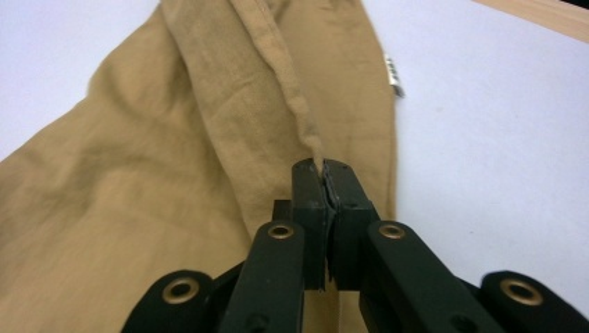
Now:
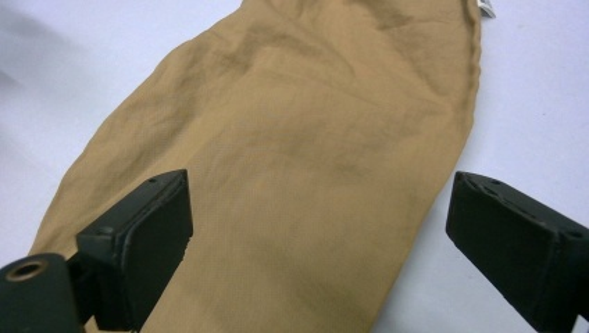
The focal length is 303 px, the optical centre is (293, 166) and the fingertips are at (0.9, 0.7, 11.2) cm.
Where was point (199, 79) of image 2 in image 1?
[4, 234]
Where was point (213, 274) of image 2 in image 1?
out of view
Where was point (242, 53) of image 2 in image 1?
[75, 187]
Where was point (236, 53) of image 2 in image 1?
[65, 189]
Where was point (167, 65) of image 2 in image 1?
out of view
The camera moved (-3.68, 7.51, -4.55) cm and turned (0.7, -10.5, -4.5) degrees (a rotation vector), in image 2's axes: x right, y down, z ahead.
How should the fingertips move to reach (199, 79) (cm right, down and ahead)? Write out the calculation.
In image 1: (4, 234)
Lens distortion: small
With the camera's turn undone = (4, 234) rotated by (-0.7, 10.5, 4.5) degrees = (91, 210)
Shift in y = 210 - 79 = 131 px
Pixels from centre = 210 - 166 = 44 px
Depth = (focal length * move down - pixels from centre * move ahead) / shift = (303 * 7.51 - 44 * (-4.55)) / 131 = (2275.53 - (-200.2)) / 131 = 2475.73 / 131 = 18.9 cm
Right of the camera = (x - centre x) * depth / focal length = (199 - 293) * 18.9 / 303 = -5.9 cm
Down from the camera = (y - centre y) * depth / focal length = (79 - 166) * 18.9 / 303 = -5.4 cm
Offset = (right, down, depth) - fingertips = (-5.9, -5.4, 18.9) - (0.9, 0.7, 11.2) = (-6.8, -6.1, 7.7) cm
If I closed now, would that point be between the fingertips? no
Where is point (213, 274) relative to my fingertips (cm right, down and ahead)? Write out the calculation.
In image 1: out of view, so can't triangulate
Depth by eye: about 14.1 cm
Right of the camera = (x - centre x) * depth / focal length = (213 - 293) * 14.1 / 303 = -3.7 cm
Down from the camera = (y - centre y) * depth / focal length = (274 - 166) * 14.1 / 303 = 5.0 cm
Offset = (right, down, depth) - fingertips = (-3.7, 5.0, 14.1) - (0.9, 0.7, 11.2) = (-4.6, 4.3, 2.9) cm
If I closed now, would that point be between the fingertips? no
